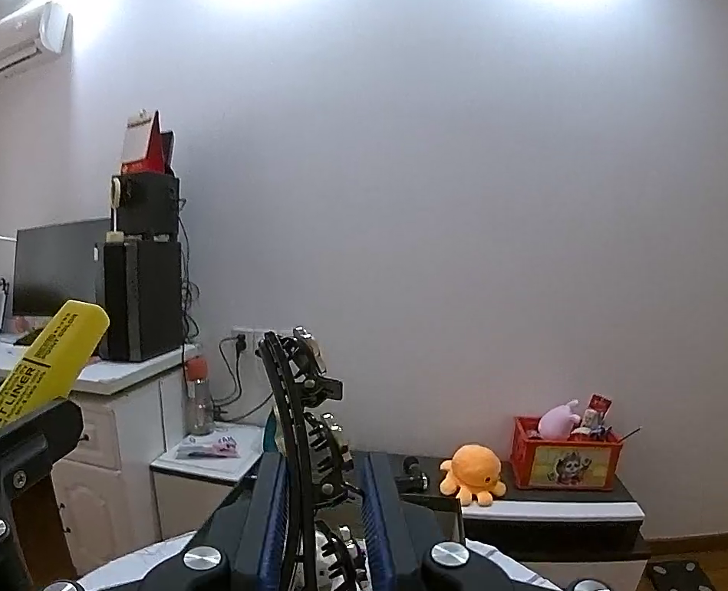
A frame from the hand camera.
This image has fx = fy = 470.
Q: Guess how far the surface at (630, 39) is from the lens.
[a] 0.7 m [b] 1.3 m
A: b
Q: what is distance of the surface at (667, 303) to the camera
[a] 2.8 m [b] 11.1 m [c] 5.5 m [d] 1.4 m
A: d
Q: Distance, the surface at (705, 405) to the surface at (667, 303)?
[a] 0.4 m [b] 0.2 m [c] 0.8 m
A: a
Q: Has the surface at (640, 310) got more than 2.9 m of space between it and the camera?
[a] No [b] Yes
A: a
